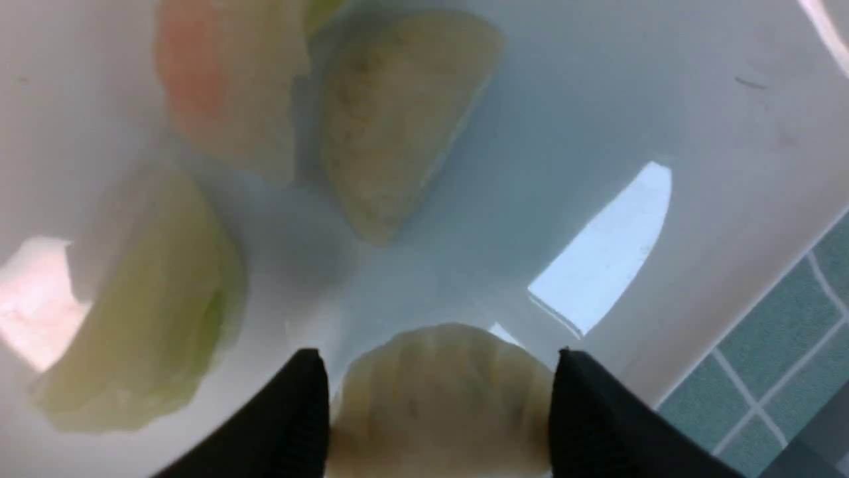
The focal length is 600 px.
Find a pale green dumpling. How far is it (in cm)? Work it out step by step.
Position in the image: (125, 376)
Endpoints: (107, 430), (196, 186)
Span in pixels = sqrt((196 - 107)^2 + (430 - 186)^2) = 260 px
Actual span: about 5.8 cm
Depth = focal length * actual span / span in pixels = 600 * 5.8 / 260 = 13.4 cm
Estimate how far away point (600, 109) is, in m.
0.161
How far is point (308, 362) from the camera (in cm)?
10.9
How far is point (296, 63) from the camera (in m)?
0.130
